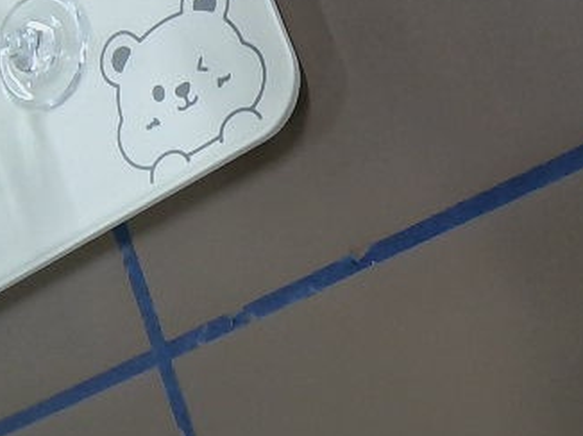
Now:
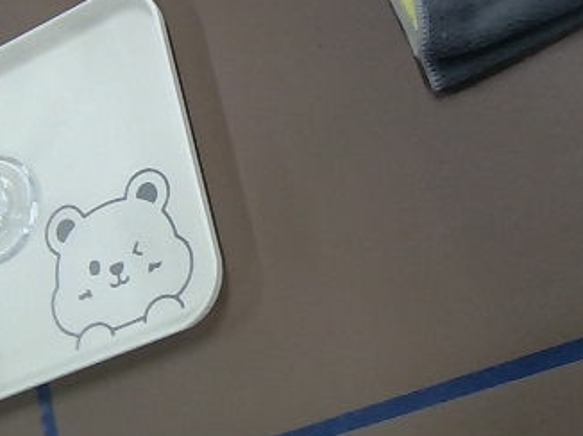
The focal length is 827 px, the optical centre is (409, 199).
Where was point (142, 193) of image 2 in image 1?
[199, 4]
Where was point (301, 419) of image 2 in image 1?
[407, 217]
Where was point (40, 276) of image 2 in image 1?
[101, 112]
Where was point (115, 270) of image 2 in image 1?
[181, 92]
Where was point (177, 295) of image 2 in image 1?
[253, 107]
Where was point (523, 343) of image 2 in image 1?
out of view
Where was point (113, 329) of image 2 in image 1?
[188, 155]
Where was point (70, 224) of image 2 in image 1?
[126, 51]
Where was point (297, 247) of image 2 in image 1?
[380, 33]
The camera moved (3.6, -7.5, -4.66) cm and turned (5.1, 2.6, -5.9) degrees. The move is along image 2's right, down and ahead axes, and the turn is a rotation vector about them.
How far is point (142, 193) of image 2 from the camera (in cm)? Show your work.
Same point in image 1: (199, 4)
Lens distortion: small
With the camera's turn undone = (199, 4) rotated by (-5.1, -2.6, 5.9) degrees = (180, 56)
Shift in y = 56 - 193 = -137 px
Pixels from centre = 56 - 199 = -143 px
Depth = (focal length * move down - pixels from centre * move ahead) / shift = (827 * (-7.5) - (-143) * (-4.66)) / (-137) = (-6202.5 - 666.38) / (-137) = -6868.88 / (-137) = 50.1 cm
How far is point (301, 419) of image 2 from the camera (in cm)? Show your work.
Same point in image 1: (407, 217)
Lens distortion: small
With the camera's turn undone = (407, 217) rotated by (-5.1, -2.6, 5.9) degrees = (364, 289)
Shift in y = 289 - 419 = -130 px
Pixels from centre = 289 - 199 = 90 px
Depth = (focal length * move down - pixels from centre * move ahead) / shift = (827 * (-7.5) - 90 * (-4.66)) / (-130) = (-6202.5 - (-419.4)) / (-130) = -5783.1 / (-130) = 44.5 cm
